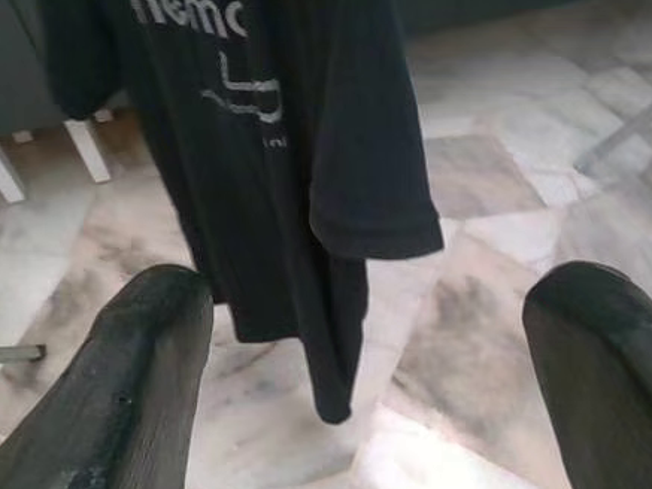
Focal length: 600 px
The point at <23, 321> is further than the point at <361, 102> by how much? Answer in a sentence.
The point at <23, 321> is farther by 0.643 meters.

What depth does the camera see the point at <613, 322> at? Answer in a sentence.
I'd estimate 0.078 meters.

How far into the scene is the point at <251, 374>, counting from the camera? Tell me briefly.
Maybe 0.811 meters.

Where along the depth axis is the point at <591, 96>, counting from the camera? Answer in a sentence.
It's about 1.127 meters away.

Guess how far the point at <481, 412> is from the lens. Tell me briefly.
Approximately 0.742 meters.

How far is the point at <54, 270> from me, looking through this camera? Tell me briefly.
Close to 0.982 meters.

